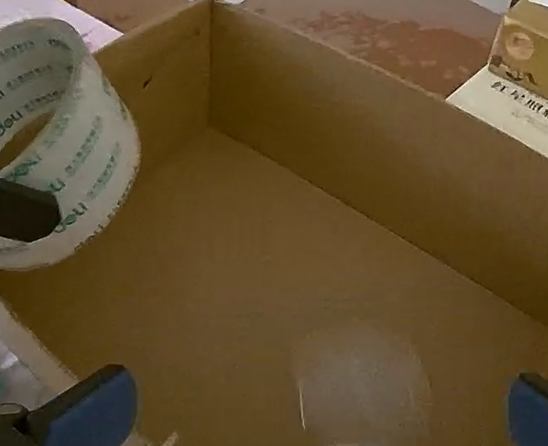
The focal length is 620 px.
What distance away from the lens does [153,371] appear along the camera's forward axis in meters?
0.314

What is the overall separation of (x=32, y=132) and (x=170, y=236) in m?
0.135

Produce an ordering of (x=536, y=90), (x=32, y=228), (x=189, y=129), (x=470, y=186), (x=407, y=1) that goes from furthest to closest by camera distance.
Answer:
1. (x=407, y=1)
2. (x=536, y=90)
3. (x=189, y=129)
4. (x=470, y=186)
5. (x=32, y=228)

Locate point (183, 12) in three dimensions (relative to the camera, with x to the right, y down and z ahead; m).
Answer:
(-0.055, -0.123, 0.352)

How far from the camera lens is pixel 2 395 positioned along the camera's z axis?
28.0cm

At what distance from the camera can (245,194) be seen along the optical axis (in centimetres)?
39.9

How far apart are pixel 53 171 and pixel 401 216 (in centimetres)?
23.1

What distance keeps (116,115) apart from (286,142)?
201 mm

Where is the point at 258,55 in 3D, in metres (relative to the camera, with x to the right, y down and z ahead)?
(-0.010, -0.101, 0.368)

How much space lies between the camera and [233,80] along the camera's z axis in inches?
15.57

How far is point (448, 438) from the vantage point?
0.975ft

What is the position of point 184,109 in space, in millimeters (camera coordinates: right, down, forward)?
(-60, -75, 407)

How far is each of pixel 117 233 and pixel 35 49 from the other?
6.66 inches

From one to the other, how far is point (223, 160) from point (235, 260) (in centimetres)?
8.4

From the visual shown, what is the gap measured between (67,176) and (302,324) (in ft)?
0.601

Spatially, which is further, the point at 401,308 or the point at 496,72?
the point at 496,72

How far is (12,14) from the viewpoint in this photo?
53.4cm

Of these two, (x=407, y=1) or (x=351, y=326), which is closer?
(x=351, y=326)

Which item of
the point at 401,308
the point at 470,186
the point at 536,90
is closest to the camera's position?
the point at 470,186

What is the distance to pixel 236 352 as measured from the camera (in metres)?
0.325

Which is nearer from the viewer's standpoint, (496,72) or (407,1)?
(496,72)

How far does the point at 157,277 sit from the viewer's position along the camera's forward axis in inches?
13.96

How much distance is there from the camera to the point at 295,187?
0.404 meters
